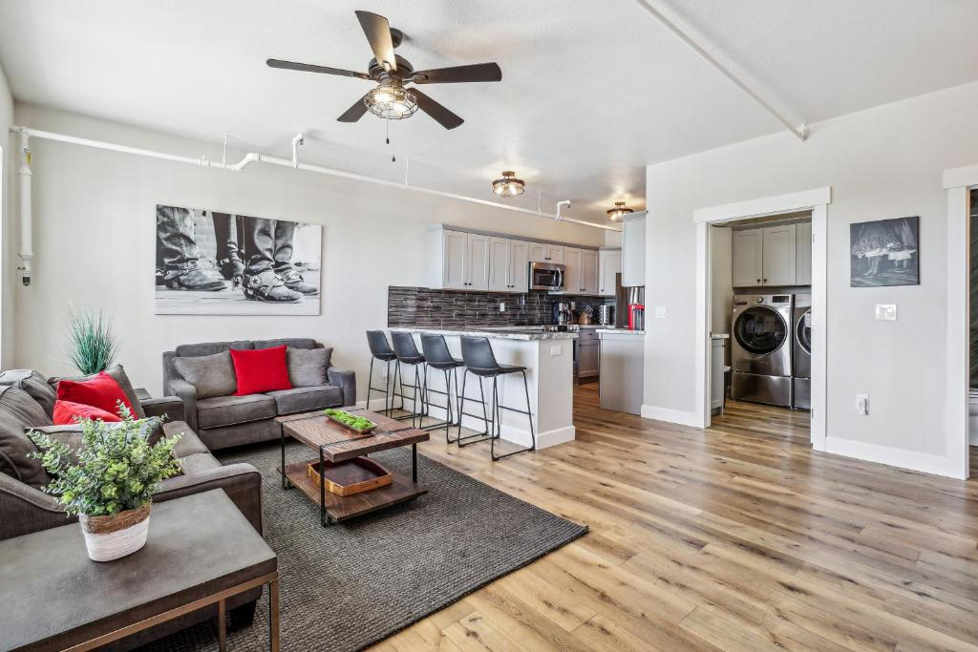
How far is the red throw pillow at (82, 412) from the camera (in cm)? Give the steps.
Edge pixels: (52, 419), (121, 419)
Actual size ~ 31.9 cm
Size in pixels = 121 - 52 = 69 px
Focal length ~ 480 px
Distance from the camera = focal length * actual size / size in pixels = 480 * 31.9 / 69 = 221.9 cm
